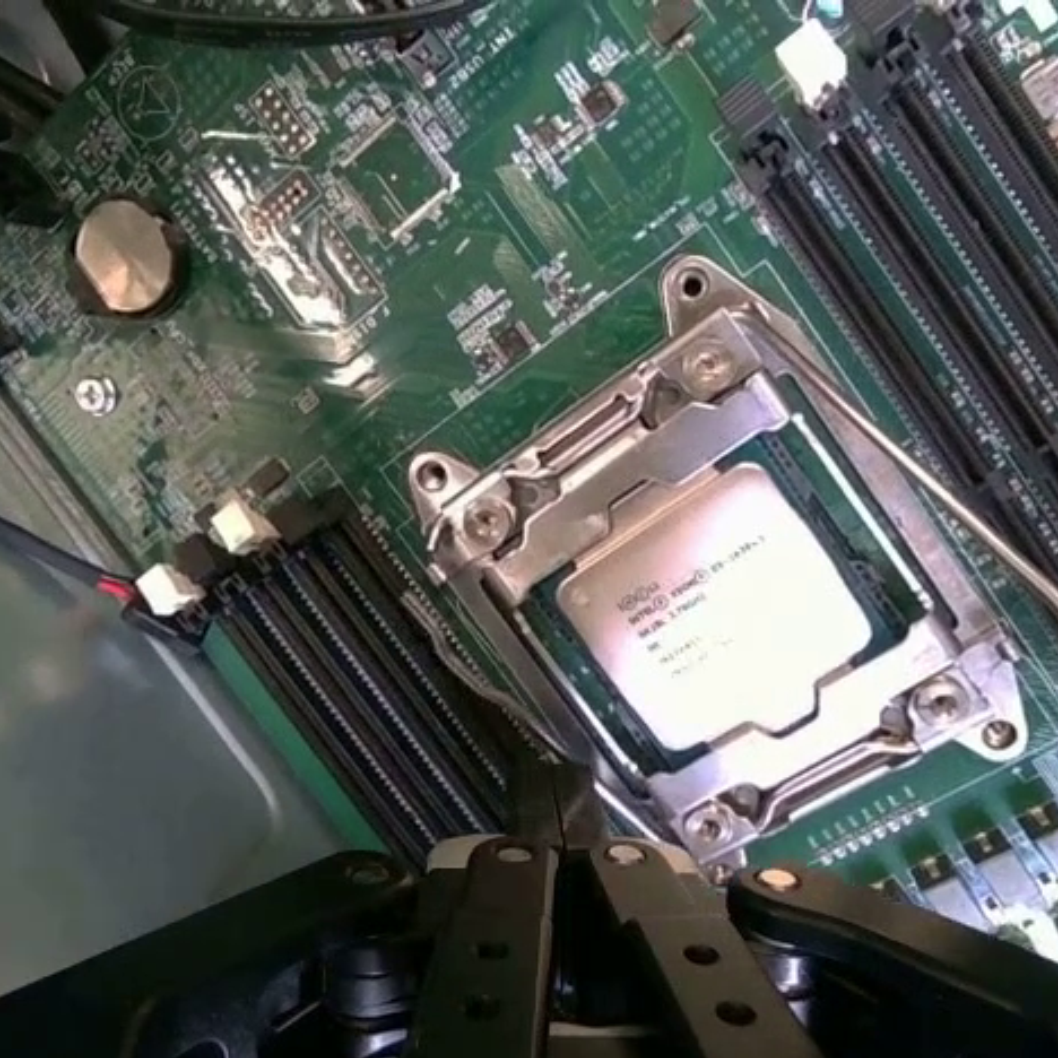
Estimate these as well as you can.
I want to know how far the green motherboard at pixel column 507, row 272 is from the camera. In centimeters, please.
Roughly 15.5cm
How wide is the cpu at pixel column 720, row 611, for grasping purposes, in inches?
Roughly 1.7in
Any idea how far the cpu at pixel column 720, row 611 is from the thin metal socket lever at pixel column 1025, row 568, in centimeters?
Roughly 4.7cm
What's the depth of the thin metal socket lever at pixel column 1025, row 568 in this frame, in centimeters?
Roughly 13.9cm
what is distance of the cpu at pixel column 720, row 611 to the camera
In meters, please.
Roughly 0.153m
